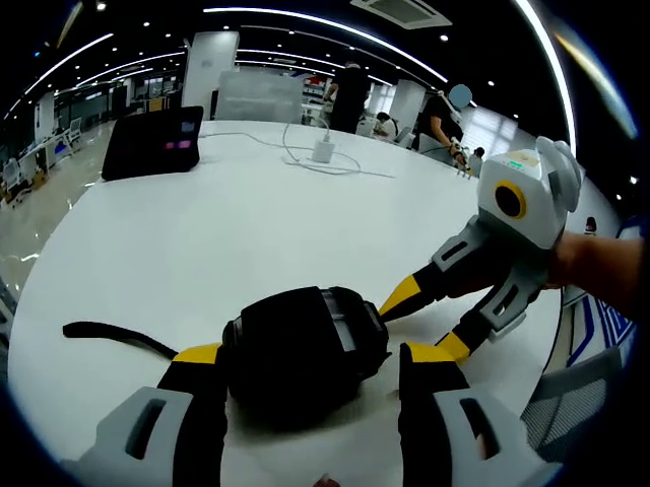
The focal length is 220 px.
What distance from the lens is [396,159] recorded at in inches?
30.83

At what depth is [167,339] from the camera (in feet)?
0.409

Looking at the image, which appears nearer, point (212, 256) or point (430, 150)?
point (212, 256)

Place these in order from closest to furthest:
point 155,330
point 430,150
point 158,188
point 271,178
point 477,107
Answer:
point 155,330 → point 158,188 → point 271,178 → point 430,150 → point 477,107

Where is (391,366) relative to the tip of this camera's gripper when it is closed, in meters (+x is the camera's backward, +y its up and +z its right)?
(-0.037, -0.042, 0.057)

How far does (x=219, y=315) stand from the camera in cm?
15.7

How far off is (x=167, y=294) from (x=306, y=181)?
310 mm

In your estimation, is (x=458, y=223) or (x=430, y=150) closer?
(x=458, y=223)

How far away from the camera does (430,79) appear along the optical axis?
3765 mm

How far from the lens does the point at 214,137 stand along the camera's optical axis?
545mm

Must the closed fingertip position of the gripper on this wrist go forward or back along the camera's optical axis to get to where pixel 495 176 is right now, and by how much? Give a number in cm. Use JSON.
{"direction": "back", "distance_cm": 1.8}

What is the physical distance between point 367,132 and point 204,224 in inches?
135.38

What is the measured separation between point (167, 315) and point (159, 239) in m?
0.104

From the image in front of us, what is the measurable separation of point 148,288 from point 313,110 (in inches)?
134.52

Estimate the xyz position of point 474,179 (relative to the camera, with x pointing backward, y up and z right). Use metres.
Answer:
(-1.293, 0.528, 1.213)

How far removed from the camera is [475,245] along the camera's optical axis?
5.31 inches

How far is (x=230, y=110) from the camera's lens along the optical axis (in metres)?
0.816

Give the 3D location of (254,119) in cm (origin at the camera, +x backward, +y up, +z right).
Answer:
(-89.9, 63.4, -32.2)

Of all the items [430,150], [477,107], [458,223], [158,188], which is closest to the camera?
[158,188]

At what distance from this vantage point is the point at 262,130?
0.697 m

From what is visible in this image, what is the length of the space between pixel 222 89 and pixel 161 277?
1010mm

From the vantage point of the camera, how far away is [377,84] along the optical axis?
199.80 inches

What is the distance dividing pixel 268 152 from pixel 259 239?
13.44 inches

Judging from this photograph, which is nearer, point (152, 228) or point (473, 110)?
point (152, 228)

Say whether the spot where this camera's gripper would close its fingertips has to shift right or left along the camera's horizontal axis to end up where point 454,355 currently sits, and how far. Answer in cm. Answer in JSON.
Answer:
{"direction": "right", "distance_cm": 8.5}

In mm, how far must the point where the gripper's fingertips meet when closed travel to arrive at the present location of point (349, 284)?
105

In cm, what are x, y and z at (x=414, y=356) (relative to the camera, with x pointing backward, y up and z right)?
(-8.6, -5.3, 4.6)
